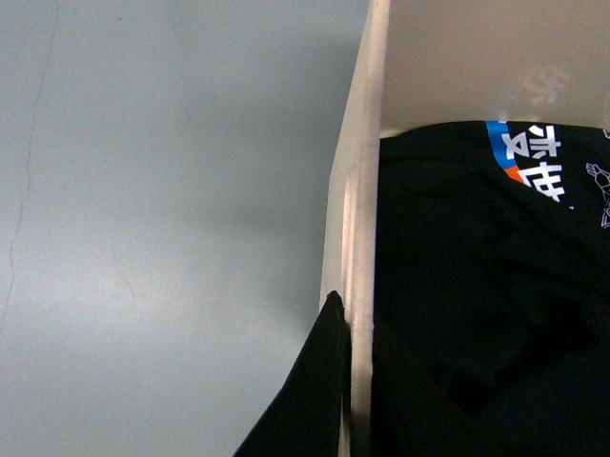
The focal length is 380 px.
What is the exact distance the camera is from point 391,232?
262 mm

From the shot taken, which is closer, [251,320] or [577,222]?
[577,222]

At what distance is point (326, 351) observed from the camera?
74mm

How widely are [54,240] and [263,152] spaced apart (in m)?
0.187

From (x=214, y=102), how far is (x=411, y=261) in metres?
0.213

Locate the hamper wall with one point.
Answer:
(360, 191)

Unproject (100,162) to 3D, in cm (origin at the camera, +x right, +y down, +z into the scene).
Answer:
(-17.3, -6.1, 32.0)

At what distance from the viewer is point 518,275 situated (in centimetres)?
25.2

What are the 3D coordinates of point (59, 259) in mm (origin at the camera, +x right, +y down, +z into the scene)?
(-201, 21, 309)

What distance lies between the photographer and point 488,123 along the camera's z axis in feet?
0.891

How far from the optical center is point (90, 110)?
32.3 cm

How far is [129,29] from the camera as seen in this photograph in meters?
0.332

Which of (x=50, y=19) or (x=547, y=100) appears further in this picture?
(x=50, y=19)

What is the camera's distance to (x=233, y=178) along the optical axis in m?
0.323

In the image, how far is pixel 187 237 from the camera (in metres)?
0.315

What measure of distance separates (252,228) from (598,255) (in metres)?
0.247

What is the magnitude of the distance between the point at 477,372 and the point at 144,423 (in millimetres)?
250
